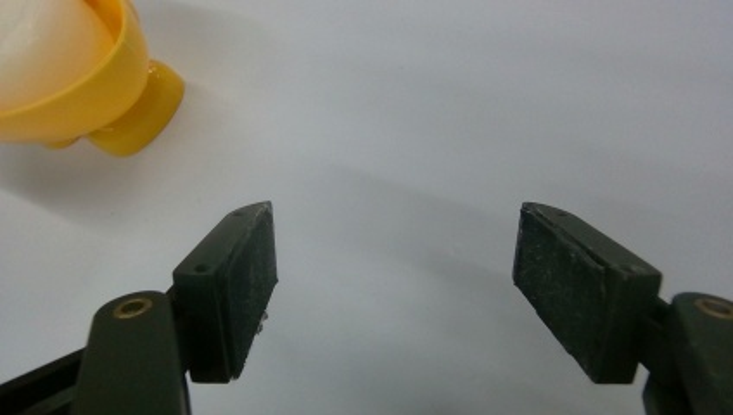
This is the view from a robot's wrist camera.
the depth at point 624,338? Tell me briefly. Approximately 0.068 m.
distance camera the bowl
Tell me briefly. Somewhere near 0.128 m.
So how far is point 595,217 from point 83,61? Tell me briefly. approx 0.189 m
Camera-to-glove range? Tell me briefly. I don't see a glove.
